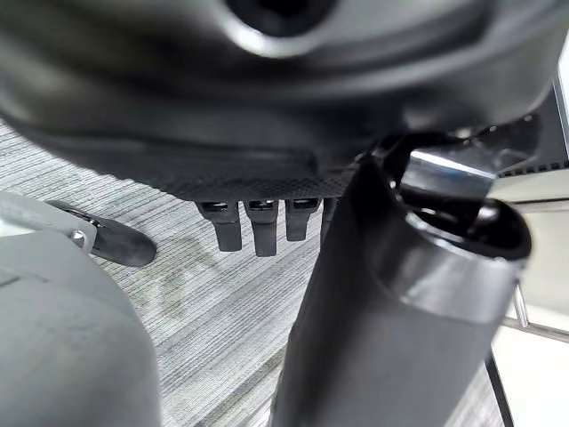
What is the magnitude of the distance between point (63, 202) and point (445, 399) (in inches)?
25.70

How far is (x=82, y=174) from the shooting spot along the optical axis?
517 millimetres

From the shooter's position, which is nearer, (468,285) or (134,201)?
(468,285)

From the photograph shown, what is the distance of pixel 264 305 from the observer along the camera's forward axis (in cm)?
68.3

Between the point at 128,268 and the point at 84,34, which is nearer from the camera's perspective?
the point at 84,34

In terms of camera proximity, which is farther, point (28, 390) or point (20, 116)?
point (28, 390)

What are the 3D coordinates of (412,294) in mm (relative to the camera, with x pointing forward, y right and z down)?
(51, 22, 13)

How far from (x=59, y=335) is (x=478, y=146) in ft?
0.616

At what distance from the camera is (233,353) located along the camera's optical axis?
2.088 feet

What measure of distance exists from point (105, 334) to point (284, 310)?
1.939 feet

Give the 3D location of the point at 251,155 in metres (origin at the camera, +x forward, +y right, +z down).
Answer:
(0.061, -0.010, -0.016)

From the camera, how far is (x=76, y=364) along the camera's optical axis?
0.428 feet

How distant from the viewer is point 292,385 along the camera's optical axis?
81 millimetres

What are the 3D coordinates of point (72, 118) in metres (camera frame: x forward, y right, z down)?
(0.051, -0.042, -0.020)

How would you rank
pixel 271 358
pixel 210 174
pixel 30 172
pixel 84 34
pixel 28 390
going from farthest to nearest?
pixel 271 358 > pixel 30 172 > pixel 28 390 > pixel 210 174 > pixel 84 34

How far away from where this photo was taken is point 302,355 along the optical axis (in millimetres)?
76

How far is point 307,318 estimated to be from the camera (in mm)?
76

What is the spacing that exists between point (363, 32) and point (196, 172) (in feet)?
0.159

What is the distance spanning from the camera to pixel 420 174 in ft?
0.184

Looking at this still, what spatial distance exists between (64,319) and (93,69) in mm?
152

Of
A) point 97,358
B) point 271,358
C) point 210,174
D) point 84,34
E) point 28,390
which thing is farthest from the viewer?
point 271,358

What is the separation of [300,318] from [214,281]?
23.03 inches

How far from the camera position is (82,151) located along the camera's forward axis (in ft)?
0.193
